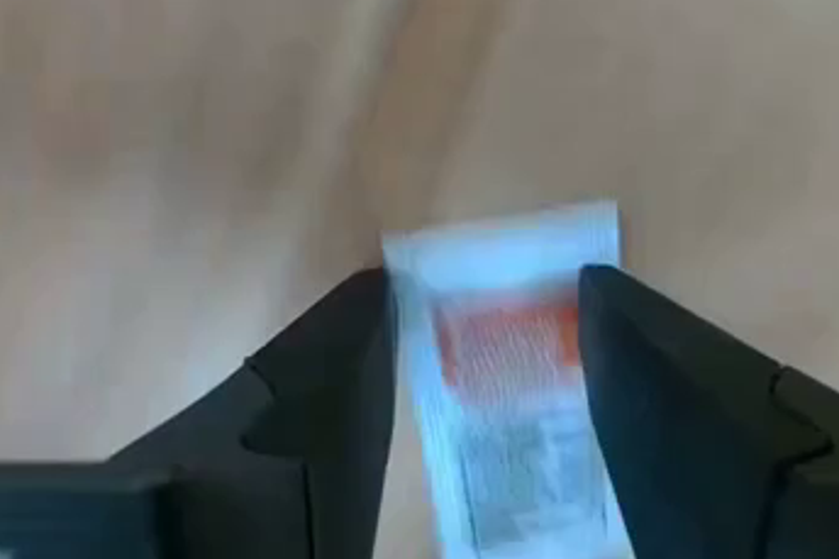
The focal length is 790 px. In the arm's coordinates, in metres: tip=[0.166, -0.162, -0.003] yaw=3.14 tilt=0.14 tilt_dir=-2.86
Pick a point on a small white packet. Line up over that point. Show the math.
Small white packet: at (484, 274)
Going straight down, the gripper lands at: (501, 305)
Offset right in the picture ≈ -0.004 m
Offset up in the picture ≈ 0.008 m
Picture right, in the arm's axes = (cos(yaw), sin(yaw)) = (cos(3.14), sin(3.14)) = (-1.000, 0.002)
Picture up, in the arm's axes = (-sin(yaw), cos(yaw)) = (-0.002, -1.000)
Move = offset right * picture right + offset up * picture up = -0.004 * (-1.000, 0.002) + 0.008 * (-0.002, -1.000) = (0.004, -0.008) m
Goal = tip + move = (0.166, -0.162) + (0.004, -0.008) = (0.170, -0.170) m
Distance to move = sqrt(0.004^2 + (-0.008)^2) = 0.009 m
Lined up before the move (within 0.02 m)? 0.009 < 0.02, so yes
